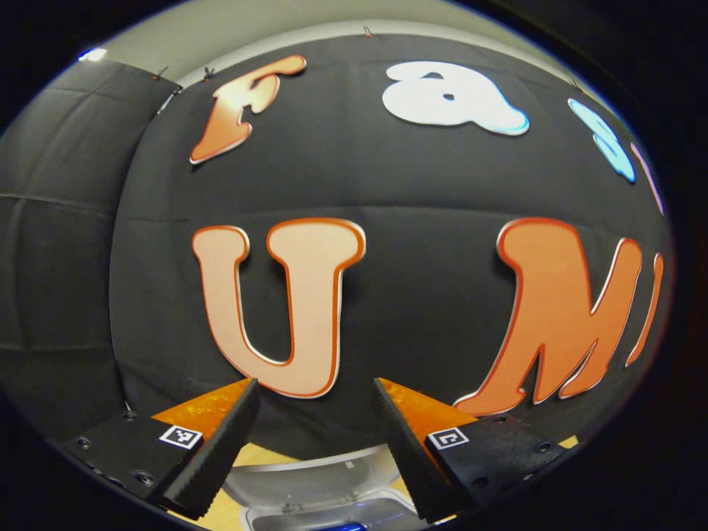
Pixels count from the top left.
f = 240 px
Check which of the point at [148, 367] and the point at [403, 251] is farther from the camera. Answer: the point at [148, 367]
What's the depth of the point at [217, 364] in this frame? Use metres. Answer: 0.395 metres
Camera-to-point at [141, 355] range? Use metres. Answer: 0.383 metres
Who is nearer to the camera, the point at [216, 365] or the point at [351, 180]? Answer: the point at [351, 180]
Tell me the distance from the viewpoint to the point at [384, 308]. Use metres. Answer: 0.310 metres
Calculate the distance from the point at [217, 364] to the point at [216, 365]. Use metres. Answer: 0.007 metres
